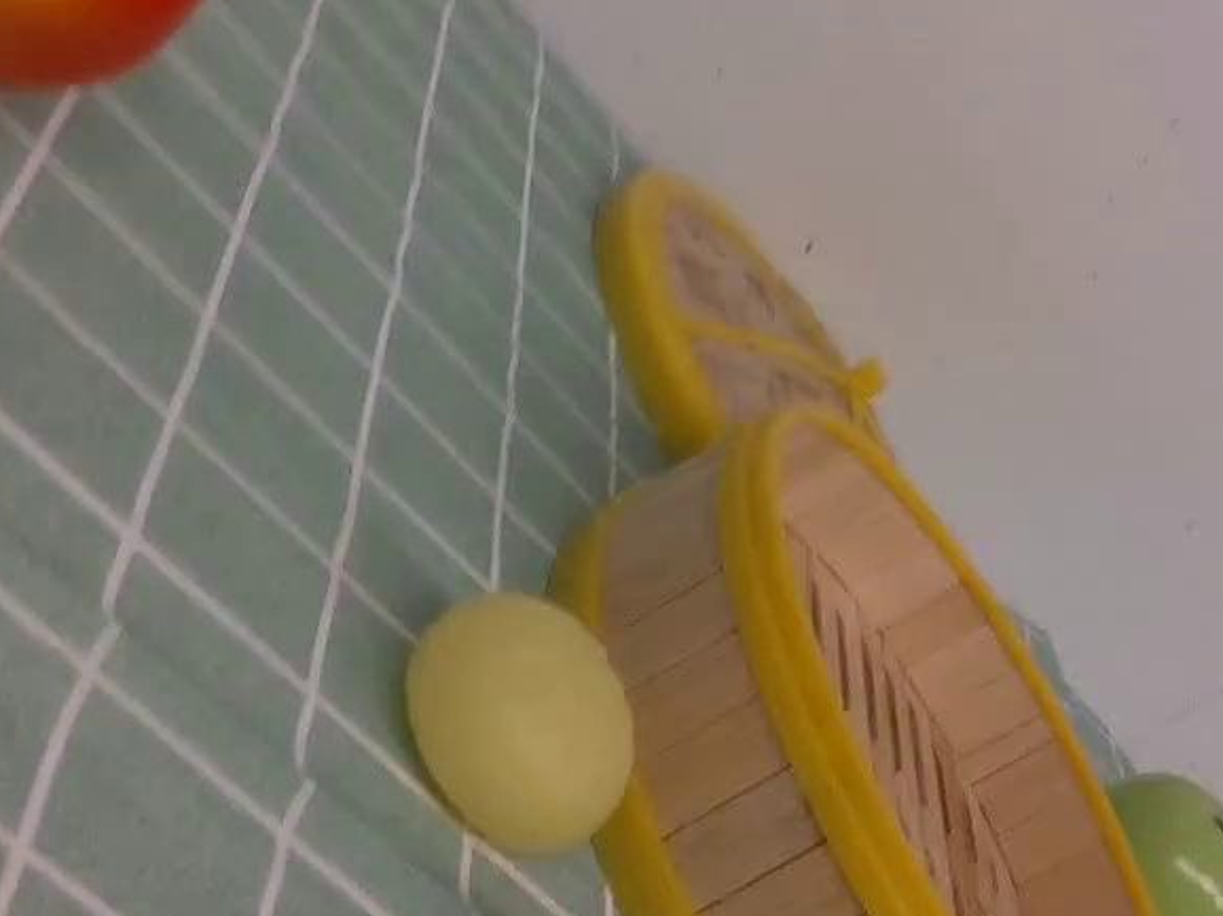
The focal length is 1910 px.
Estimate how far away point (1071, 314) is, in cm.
85.6
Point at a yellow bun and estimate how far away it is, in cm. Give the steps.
Position in the image: (521, 718)
Opposite edges: (468, 599), (574, 846)
Apparent size = √((574 − 468)² + (846 − 599)²) = 269 px
Real size ≈ 5.6 cm
Depth = focal length × real size ÷ apparent size = 1910 × 5.6 ÷ 269 = 39.8 cm
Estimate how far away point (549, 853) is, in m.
0.408
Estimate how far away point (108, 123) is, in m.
0.413
